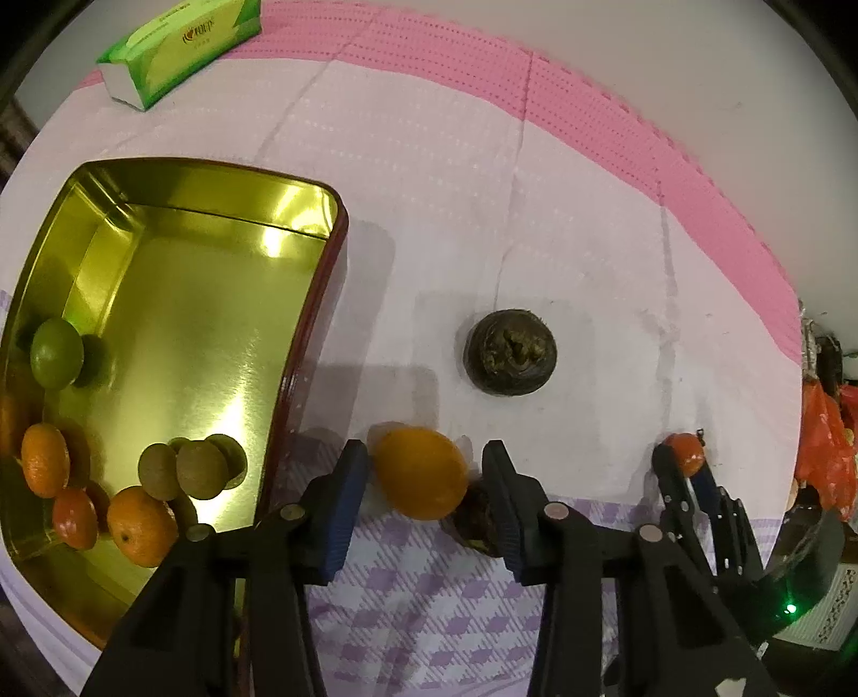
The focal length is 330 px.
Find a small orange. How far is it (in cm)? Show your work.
Location: (421, 475)
Endpoints: (382, 492), (459, 451)
Apparent size = √((459 − 382)² + (492 − 451)²) = 87 px
Real size ≈ 3.4 cm
Depth = focal length × real size ÷ apparent size = 330 × 3.4 ÷ 87 = 12.9 cm
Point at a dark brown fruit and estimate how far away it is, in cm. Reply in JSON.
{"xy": [475, 520], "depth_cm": 13.0}
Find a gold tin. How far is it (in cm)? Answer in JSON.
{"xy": [233, 321], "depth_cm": 13.3}
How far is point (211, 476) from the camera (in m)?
0.107
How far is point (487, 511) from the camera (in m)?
0.129
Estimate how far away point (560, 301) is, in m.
0.175
